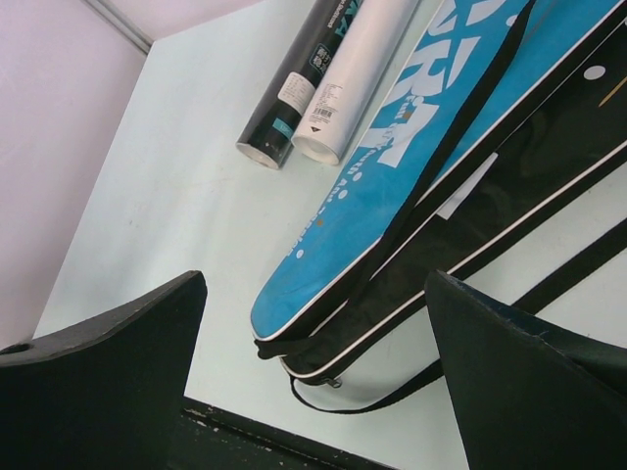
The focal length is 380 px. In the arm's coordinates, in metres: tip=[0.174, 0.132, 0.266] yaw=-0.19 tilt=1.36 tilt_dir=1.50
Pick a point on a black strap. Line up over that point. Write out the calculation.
Black strap: at (589, 259)
Going straight down, the gripper lands at: (456, 359)
Offset right in the picture ~ 0.124 m
Offset up in the picture ~ 0.075 m
Picture right, in the arm's axes = (cos(yaw), sin(yaw)) = (cos(-0.19), sin(-0.19)) = (0.982, -0.189)
Picture up, in the arm's axes = (-sin(yaw), cos(yaw)) = (0.189, 0.982)
Move = offset right * picture right + offset up * picture up = 0.124 * (0.982, -0.189) + 0.075 * (0.189, 0.982) = (0.136, 0.050) m
New position = tip + move = (0.174, 0.132) + (0.136, 0.050) = (0.310, 0.182) m
Length of the move = sqrt(0.136**2 + 0.050**2) = 0.145 m
Lined up before the move (within 0.02 m)? 0.145 >= 0.02, so no
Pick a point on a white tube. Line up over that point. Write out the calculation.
White tube: at (325, 129)
Going straight down, the gripper lands at: (456, 359)
Offset right in the picture ~ -0.095 m
Offset up in the picture ~ 0.258 m
Picture right, in the arm's axes = (cos(yaw), sin(yaw)) = (cos(-0.19), sin(-0.19)) = (0.982, -0.189)
Picture up, in the arm's axes = (-sin(yaw), cos(yaw)) = (0.189, 0.982)
Move = offset right * picture right + offset up * picture up = -0.095 * (0.982, -0.189) + 0.258 * (0.189, 0.982) = (-0.045, 0.271) m
New position = tip + move = (0.174, 0.132) + (-0.045, 0.271) = (0.129, 0.403) m
Length of the move = sqrt((-0.045)**2 + 0.271**2) = 0.275 m
Lined up before the move (within 0.02 m)? 0.275 >= 0.02, so no
